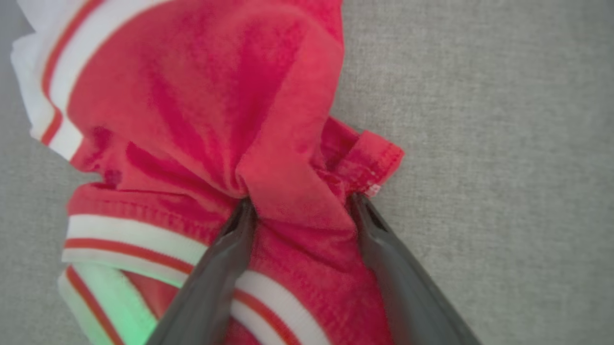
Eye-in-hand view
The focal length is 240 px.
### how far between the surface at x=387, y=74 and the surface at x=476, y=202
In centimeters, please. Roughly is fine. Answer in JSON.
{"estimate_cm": 8}

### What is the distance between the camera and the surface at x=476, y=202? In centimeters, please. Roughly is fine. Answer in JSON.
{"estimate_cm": 12}

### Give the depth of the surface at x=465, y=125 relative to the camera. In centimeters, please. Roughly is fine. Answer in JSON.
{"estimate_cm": 13}

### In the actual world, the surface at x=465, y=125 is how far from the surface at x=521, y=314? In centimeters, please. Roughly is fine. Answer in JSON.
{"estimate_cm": 10}

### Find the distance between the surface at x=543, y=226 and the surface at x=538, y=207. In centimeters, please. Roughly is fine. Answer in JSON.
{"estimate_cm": 1}

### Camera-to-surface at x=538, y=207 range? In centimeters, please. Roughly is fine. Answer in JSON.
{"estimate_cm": 12}

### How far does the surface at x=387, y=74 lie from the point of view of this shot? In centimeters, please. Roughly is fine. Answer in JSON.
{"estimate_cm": 14}

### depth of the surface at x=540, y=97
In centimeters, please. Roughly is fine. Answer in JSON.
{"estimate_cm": 13}

